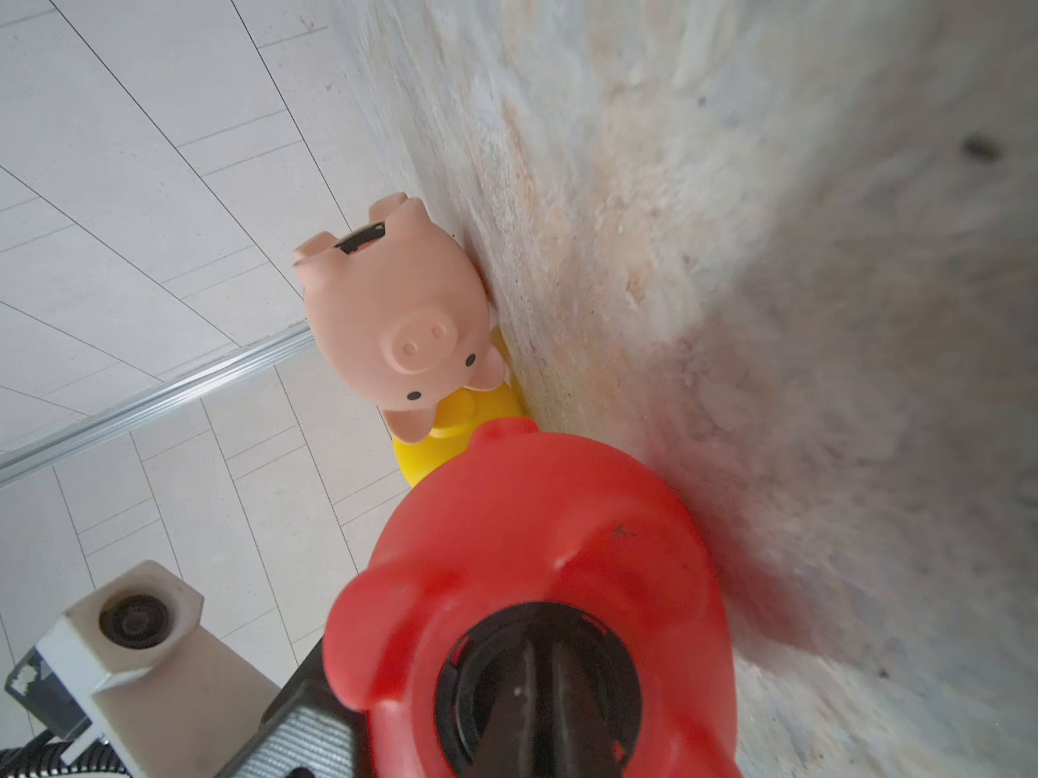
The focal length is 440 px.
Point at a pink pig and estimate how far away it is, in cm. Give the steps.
Position in the image: (398, 314)
Opposite edges: (331, 364), (472, 264)
Apparent size = sqrt((472 - 331)^2 + (364 - 264)^2) = 173 px
Real size ≈ 9.2 cm
Distance = focal length * real size / apparent size = 440 * 9.2 / 173 = 23.4 cm
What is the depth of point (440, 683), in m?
0.093
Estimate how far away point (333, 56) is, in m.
0.466
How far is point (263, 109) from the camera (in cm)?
48.2
